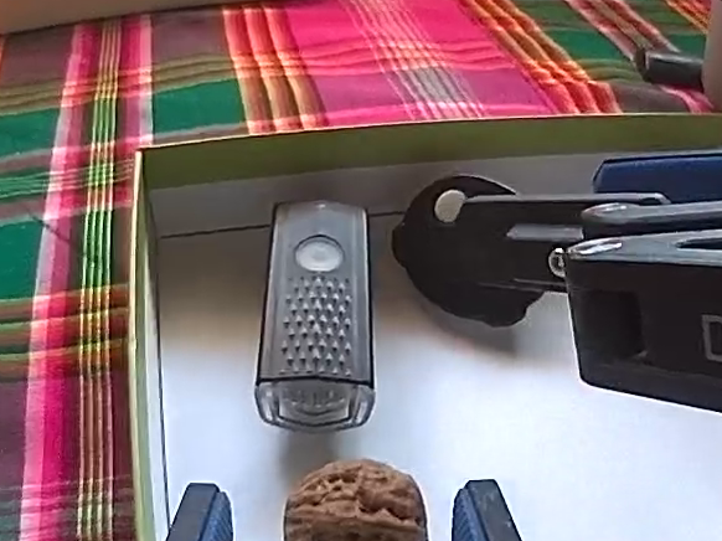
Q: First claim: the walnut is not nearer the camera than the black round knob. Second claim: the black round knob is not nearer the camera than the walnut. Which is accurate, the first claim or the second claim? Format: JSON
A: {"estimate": "the second claim"}
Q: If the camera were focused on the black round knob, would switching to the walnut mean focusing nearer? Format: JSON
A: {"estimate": "yes"}
